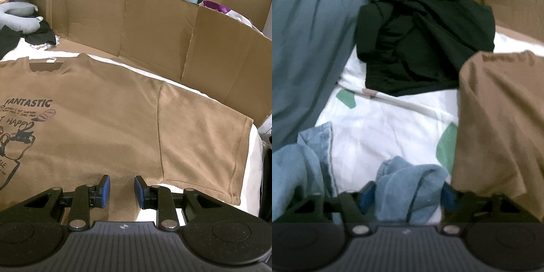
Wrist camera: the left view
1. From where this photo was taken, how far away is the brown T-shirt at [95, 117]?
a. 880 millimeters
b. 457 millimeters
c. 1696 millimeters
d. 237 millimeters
d
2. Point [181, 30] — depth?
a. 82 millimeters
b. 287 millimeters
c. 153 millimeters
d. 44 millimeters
b
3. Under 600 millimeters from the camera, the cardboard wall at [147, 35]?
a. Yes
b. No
a
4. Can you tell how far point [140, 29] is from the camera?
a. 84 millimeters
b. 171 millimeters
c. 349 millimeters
c
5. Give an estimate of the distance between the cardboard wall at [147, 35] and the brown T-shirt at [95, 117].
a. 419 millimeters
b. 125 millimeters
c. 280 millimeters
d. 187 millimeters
c
